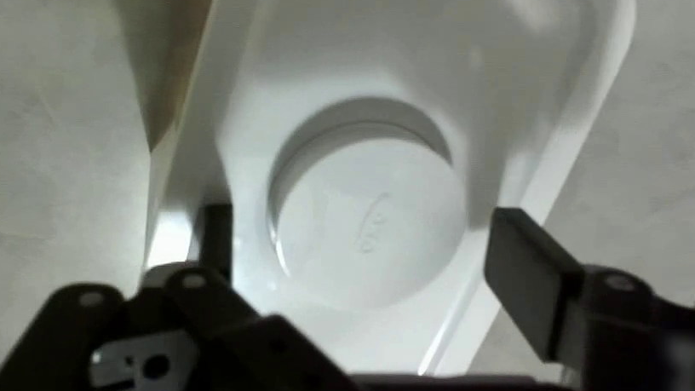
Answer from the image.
Operator: What's the grasp width for the round button? No need to be exact. Spell it out.
Robot: Five centimetres.
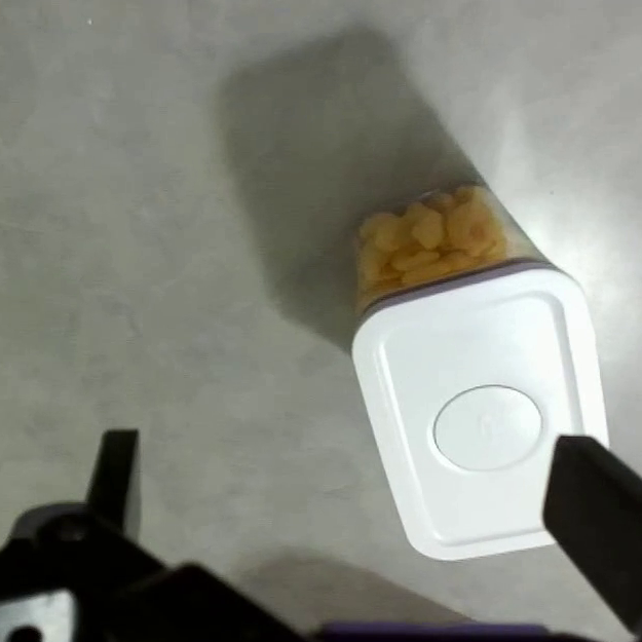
Operator: What's the grasp width for the white lid? No need to be exact. Spell it out.
Robot: Eleven centimetres.
